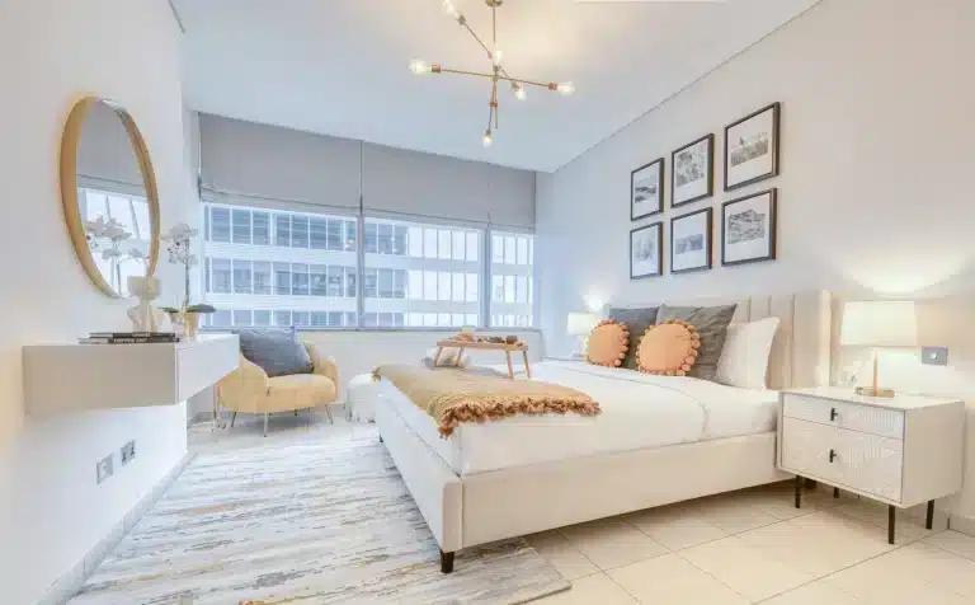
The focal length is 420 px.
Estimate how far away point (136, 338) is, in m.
1.549
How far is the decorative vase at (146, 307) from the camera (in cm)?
179.1
